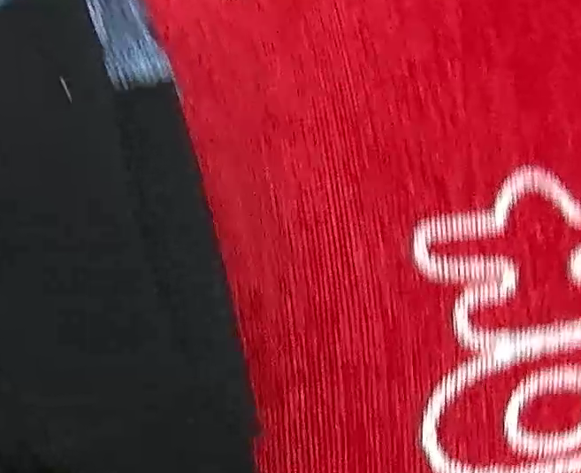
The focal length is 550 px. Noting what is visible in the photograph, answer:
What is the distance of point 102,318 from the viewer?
0.120 metres

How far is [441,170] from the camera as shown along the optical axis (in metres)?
0.173

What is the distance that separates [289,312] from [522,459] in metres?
0.084

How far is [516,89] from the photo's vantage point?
0.181 metres

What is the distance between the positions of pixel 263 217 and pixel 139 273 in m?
0.062

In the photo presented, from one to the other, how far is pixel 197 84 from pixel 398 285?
10.4 cm

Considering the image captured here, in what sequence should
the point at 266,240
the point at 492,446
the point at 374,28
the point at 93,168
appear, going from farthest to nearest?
the point at 374,28 → the point at 266,240 → the point at 492,446 → the point at 93,168

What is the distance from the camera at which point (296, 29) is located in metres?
0.200

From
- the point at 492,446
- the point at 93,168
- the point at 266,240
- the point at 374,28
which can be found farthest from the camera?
the point at 374,28

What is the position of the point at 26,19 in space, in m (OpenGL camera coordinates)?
(-0.065, 0.060, -0.122)

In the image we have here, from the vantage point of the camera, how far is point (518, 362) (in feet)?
0.494

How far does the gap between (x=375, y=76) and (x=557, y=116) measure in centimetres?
6.7

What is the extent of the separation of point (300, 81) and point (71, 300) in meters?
0.115

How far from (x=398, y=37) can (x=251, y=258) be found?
0.101m

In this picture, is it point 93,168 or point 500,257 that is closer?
point 93,168

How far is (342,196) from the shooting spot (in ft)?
0.572

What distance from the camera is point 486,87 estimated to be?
7.18 inches

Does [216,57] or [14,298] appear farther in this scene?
[216,57]

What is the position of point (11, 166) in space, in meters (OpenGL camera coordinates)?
(-0.068, 0.020, -0.122)

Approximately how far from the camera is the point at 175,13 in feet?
0.692

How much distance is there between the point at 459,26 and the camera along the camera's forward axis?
0.193 m

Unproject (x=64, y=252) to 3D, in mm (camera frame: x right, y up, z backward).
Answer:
(-53, -3, -121)

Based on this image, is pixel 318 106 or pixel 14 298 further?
pixel 318 106
